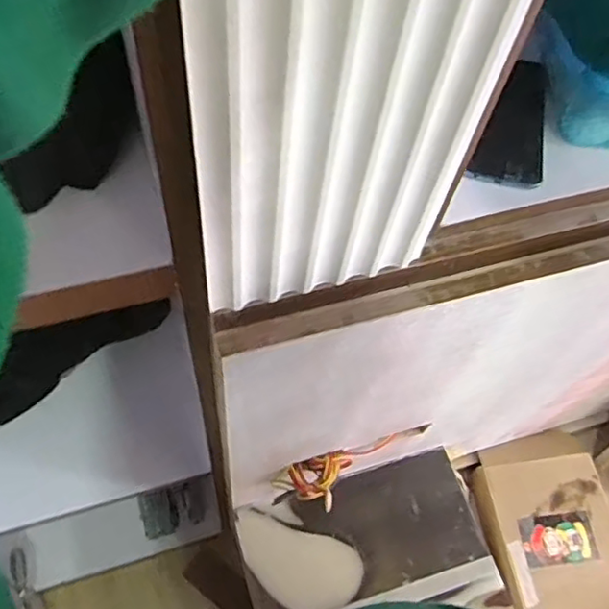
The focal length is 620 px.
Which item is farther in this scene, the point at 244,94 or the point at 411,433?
the point at 411,433

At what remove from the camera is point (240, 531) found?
892 mm

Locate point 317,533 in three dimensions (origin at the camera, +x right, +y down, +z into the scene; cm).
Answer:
(1.9, 33.3, 89.7)

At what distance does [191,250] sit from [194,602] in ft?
3.776

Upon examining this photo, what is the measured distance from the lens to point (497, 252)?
20.58 inches

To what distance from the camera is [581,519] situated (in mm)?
1033

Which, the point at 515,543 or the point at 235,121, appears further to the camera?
the point at 515,543

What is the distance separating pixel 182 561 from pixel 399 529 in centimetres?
63.4

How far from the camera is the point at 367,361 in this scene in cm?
54.7

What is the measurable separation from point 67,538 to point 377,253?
1.101m

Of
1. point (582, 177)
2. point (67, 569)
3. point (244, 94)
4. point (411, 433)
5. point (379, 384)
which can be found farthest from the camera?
point (67, 569)

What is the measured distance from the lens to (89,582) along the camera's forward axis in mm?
1272

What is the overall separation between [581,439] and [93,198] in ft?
3.359

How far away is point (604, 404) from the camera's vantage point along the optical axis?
1.019 meters

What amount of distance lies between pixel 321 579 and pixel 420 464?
223 mm

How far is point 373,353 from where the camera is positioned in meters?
0.537

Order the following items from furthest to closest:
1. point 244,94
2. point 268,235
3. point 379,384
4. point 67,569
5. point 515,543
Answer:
point 67,569, point 515,543, point 379,384, point 268,235, point 244,94

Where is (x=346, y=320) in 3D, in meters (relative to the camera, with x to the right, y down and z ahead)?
(0.032, 0.012, 0.480)

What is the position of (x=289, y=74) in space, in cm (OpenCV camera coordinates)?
(-0.7, -10.8, 28.9)

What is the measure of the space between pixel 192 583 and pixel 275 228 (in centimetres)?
116.4

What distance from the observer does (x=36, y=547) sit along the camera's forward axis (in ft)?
4.196

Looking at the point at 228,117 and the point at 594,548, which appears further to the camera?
the point at 594,548

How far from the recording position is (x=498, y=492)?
3.427 feet
